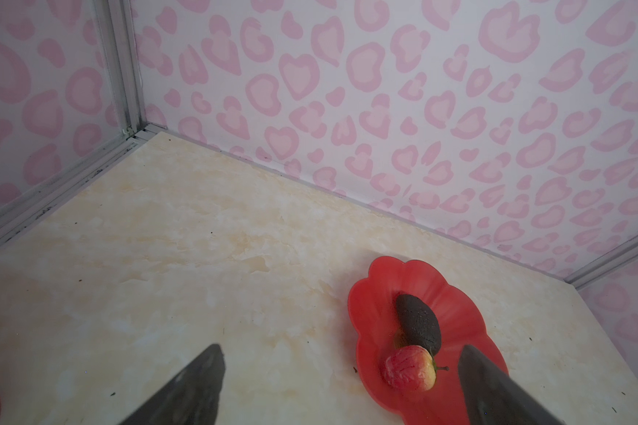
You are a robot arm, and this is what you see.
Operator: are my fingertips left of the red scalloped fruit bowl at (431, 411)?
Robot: Yes.
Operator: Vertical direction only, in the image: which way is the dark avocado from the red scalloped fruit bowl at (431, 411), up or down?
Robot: Up.
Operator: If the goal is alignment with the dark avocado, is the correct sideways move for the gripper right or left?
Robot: Right.
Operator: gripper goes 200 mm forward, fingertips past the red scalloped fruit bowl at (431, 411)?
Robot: Yes.
